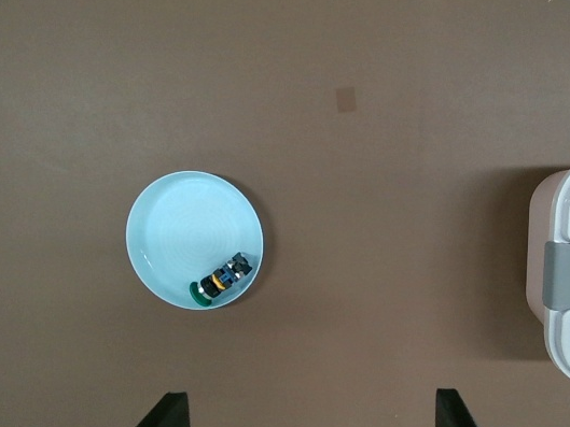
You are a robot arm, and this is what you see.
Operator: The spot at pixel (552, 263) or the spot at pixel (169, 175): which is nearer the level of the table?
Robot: The spot at pixel (169, 175) is lower.
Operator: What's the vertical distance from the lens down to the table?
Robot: The camera is at 0.537 m.
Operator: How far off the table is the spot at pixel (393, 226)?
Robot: It's 0.000 m up.
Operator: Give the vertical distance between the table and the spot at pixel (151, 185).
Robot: Its height is 0.017 m.
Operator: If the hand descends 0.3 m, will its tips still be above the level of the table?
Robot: yes
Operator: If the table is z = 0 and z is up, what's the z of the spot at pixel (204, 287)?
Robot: Its height is 0.032 m.
